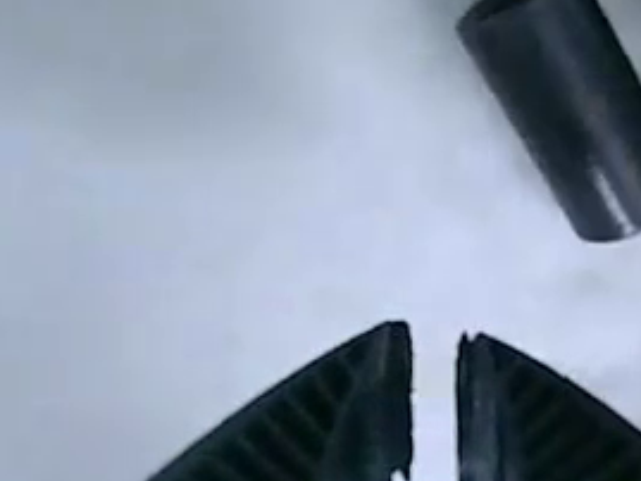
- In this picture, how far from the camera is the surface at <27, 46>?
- 0.162 m.
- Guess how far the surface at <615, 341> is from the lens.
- 0.166 m.
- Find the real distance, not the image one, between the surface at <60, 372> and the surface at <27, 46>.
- 0.052 m.
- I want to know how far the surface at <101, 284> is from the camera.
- 0.173 m.
